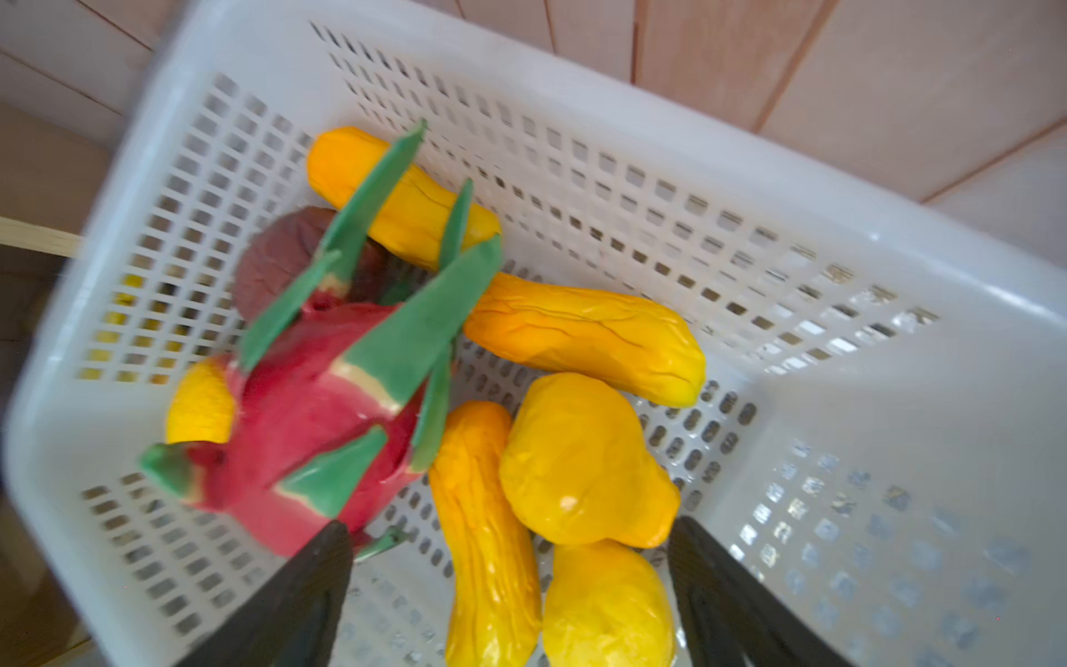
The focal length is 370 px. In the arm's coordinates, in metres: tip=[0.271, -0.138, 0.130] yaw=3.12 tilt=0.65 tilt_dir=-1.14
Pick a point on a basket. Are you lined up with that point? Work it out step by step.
Basket: pixel (864, 454)
Where the gripper would land if lowered straight down: (545, 482)
Gap right in the picture ≈ 0.109 m
Gap up in the picture ≈ 0.012 m
Picture right, in the arm's axes = (cos(yaw), sin(yaw)) = (cos(3.12), sin(3.12)) = (-1.000, 0.022)
Picture up, in the arm's axes = (-sin(yaw), cos(yaw)) = (-0.022, -1.000)
Move = gap right × picture right + gap up × picture up = 0.109 × (-1.000, 0.022) + 0.012 × (-0.022, -1.000) = (-0.109, -0.010) m
Target = tip + move = (0.271, -0.138) + (-0.109, -0.010) = (0.162, -0.148) m
Distance to move = √((-0.109)² + (-0.010)²) = 0.109 m
Lined up (within 0.02 m)? 0.109 ≥ 0.02, so no
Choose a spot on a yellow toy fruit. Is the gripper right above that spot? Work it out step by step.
Yellow toy fruit: pixel (583, 480)
Where the gripper would land if lowered straight down: (545, 482)
Gap right in the picture ≈ 0.014 m
Gap up in the picture ≈ 0.001 m
Picture right, in the arm's axes = (cos(yaw), sin(yaw)) = (cos(3.12), sin(3.12)) = (-1.000, 0.022)
Picture up, in the arm's axes = (-sin(yaw), cos(yaw)) = (-0.022, -1.000)
Move = gap right × picture right + gap up × picture up = 0.014 × (-1.000, 0.022) + 0.001 × (-0.022, -1.000) = (-0.014, -0.001) m
Target = tip + move = (0.271, -0.138) + (-0.014, -0.001) = (0.257, -0.139) m
Distance to move = √((-0.014)² + (-0.001)²) = 0.014 m
Lined up (within 0.02 m)? 0.014 < 0.02, so yes
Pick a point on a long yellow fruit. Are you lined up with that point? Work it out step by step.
Long yellow fruit: pixel (346, 154)
Where the gripper would land if lowered straight down: (545, 482)
Gap right in the picture ≈ -0.106 m
Gap up in the picture ≈ 0.148 m
Picture right, in the arm's axes = (cos(yaw), sin(yaw)) = (cos(3.12), sin(3.12)) = (-1.000, 0.022)
Picture up, in the arm's axes = (-sin(yaw), cos(yaw)) = (-0.022, -1.000)
Move = gap right × picture right + gap up × picture up = -0.106 × (-1.000, 0.022) + 0.148 × (-0.022, -1.000) = (0.103, -0.150) m
Target = tip + move = (0.271, -0.138) + (0.103, -0.150) = (0.374, -0.288) m
Distance to move = √(0.103² + (-0.150)²) = 0.182 m
Lined up (within 0.02 m)? 0.182 ≥ 0.02, so no
